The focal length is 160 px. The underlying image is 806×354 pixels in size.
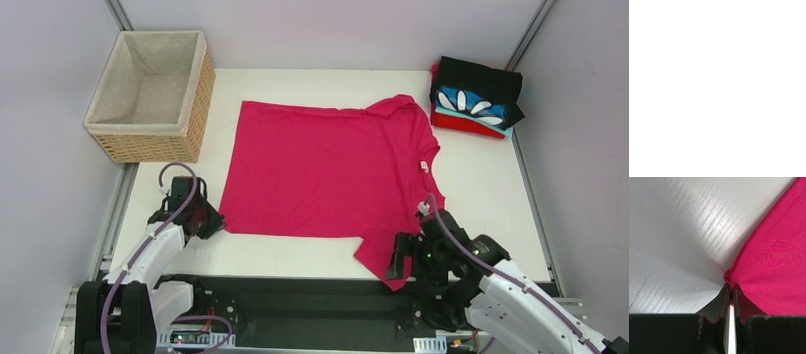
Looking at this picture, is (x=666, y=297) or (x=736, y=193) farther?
(x=666, y=297)

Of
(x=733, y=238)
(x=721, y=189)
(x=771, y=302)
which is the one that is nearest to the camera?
(x=721, y=189)

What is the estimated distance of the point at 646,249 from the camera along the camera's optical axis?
120 mm

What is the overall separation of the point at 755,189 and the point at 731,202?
21mm

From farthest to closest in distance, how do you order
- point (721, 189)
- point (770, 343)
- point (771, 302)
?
1. point (771, 302)
2. point (721, 189)
3. point (770, 343)

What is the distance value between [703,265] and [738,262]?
1.25 inches

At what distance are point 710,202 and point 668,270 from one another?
6.3 cm

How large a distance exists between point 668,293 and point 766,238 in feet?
0.332

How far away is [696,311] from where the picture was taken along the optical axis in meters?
0.162

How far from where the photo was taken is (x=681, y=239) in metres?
0.122

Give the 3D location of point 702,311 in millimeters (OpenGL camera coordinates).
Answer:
(-8, -24, -83)

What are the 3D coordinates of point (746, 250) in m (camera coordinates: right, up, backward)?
(0.026, 0.014, -0.138)

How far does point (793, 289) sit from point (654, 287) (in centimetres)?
15.1

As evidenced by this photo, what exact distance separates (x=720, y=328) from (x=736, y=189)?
0.103 meters

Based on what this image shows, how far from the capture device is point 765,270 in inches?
6.01

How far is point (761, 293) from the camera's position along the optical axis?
166 mm

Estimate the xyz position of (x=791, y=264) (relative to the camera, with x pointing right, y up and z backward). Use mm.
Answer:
(79, 1, -161)

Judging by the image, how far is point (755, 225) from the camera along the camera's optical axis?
13.2 centimetres

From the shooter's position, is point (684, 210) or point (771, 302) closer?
point (684, 210)

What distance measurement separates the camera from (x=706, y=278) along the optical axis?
14.5 cm

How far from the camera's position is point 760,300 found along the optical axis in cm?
17.1

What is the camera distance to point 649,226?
113mm
